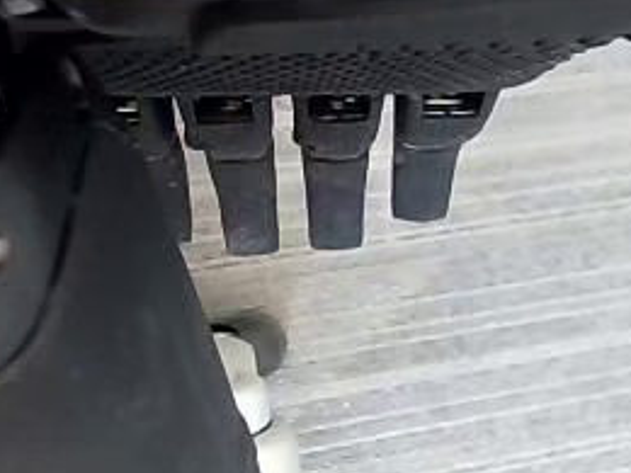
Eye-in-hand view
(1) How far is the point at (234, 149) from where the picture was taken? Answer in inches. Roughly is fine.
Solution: Around 5 inches.
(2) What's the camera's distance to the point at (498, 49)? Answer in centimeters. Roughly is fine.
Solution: Around 8 centimeters.
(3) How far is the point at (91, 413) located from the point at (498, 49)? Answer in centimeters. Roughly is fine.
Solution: Around 5 centimeters.
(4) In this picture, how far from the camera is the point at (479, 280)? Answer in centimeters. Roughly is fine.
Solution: Around 66 centimeters.
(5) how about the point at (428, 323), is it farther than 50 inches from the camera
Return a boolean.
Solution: False
